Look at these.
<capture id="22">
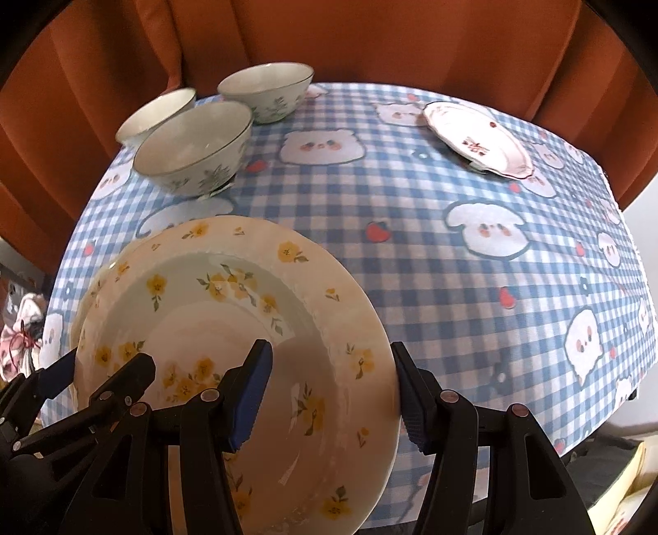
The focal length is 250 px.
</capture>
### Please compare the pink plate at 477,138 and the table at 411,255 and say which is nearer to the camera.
the table

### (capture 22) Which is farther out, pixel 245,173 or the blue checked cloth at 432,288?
pixel 245,173

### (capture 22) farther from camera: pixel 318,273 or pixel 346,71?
pixel 346,71

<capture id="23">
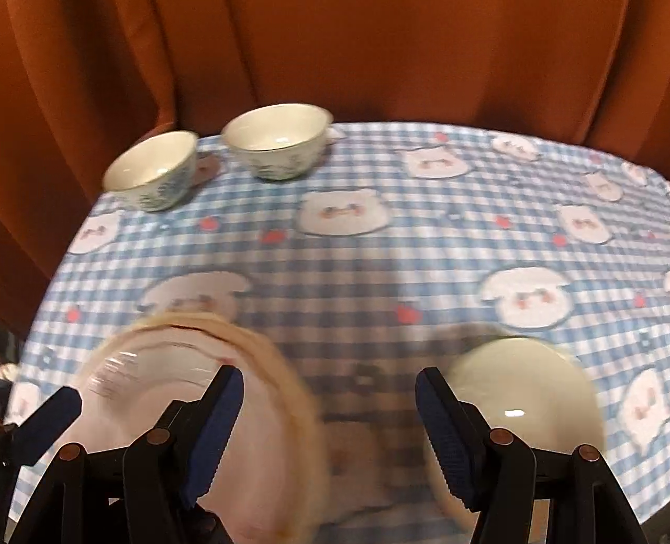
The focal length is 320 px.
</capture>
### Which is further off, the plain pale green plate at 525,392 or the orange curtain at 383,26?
the orange curtain

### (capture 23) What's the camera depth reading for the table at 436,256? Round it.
about 31 centimeters

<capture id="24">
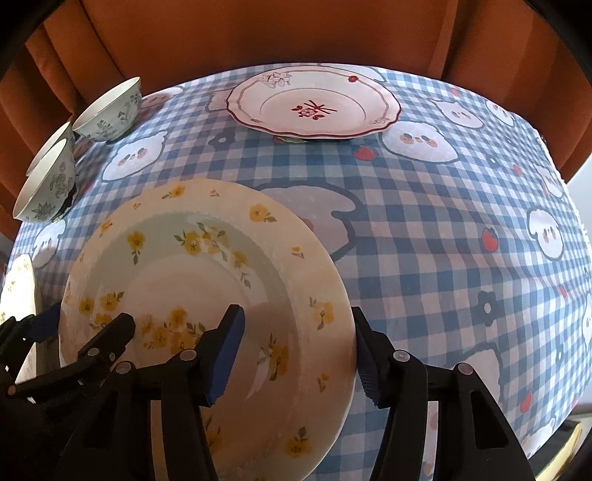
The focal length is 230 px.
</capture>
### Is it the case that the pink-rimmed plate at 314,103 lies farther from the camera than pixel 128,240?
yes

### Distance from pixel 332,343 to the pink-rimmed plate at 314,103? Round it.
about 24 centimeters

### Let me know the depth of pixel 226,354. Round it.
about 8 centimeters

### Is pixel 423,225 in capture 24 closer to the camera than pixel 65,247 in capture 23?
yes

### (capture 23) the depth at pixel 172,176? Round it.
about 30 centimeters

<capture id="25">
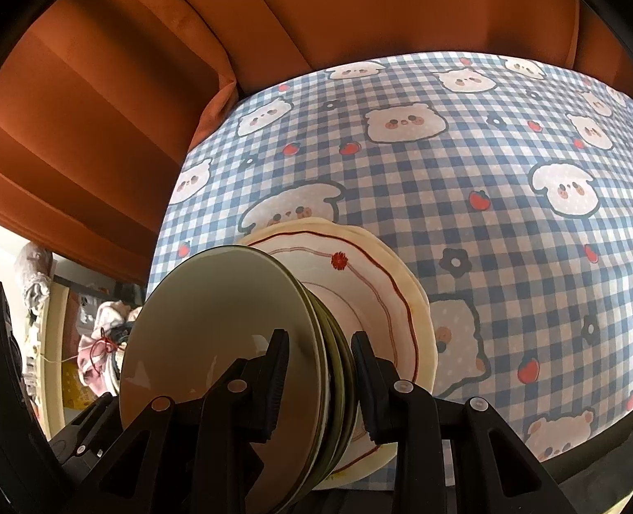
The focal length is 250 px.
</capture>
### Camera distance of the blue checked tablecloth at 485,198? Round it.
about 20 centimeters

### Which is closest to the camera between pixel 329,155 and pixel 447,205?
pixel 447,205

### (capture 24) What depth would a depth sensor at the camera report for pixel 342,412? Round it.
about 8 centimeters

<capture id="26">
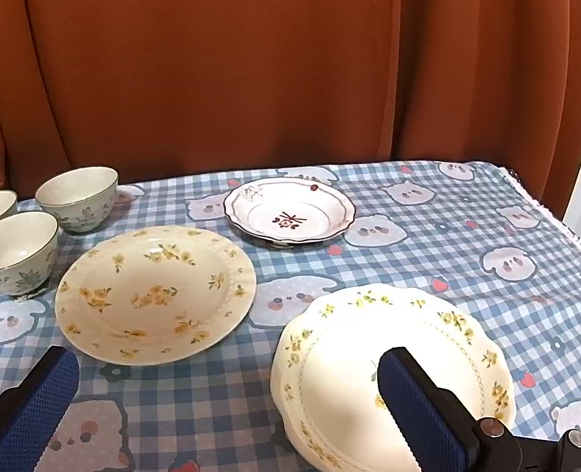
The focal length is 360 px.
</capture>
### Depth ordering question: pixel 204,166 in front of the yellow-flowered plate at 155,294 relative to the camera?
no

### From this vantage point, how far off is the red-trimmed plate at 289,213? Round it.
about 52 centimeters

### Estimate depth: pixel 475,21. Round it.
about 56 centimeters

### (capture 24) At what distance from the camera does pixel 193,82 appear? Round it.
about 29 centimeters

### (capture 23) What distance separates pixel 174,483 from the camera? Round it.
about 6 centimeters

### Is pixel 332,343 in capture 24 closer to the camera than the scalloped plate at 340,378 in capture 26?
yes

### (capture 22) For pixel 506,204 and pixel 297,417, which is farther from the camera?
pixel 506,204

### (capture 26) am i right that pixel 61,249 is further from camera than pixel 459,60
no

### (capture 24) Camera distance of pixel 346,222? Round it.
about 16 centimeters

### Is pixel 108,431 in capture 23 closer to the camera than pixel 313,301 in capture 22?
no

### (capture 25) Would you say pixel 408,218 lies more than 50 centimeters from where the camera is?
no

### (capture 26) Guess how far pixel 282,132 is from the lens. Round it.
about 63 centimeters

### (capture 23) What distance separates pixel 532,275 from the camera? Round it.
about 29 centimeters

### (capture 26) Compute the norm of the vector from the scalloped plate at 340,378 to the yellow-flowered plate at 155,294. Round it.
about 21 centimeters

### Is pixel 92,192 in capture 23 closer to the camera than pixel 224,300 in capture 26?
no

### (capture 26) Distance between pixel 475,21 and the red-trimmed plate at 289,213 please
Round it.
about 56 centimeters

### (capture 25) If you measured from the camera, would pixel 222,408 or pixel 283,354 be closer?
pixel 222,408

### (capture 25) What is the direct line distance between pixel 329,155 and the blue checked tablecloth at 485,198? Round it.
about 18 centimeters

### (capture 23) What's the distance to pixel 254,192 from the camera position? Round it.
about 37 centimeters

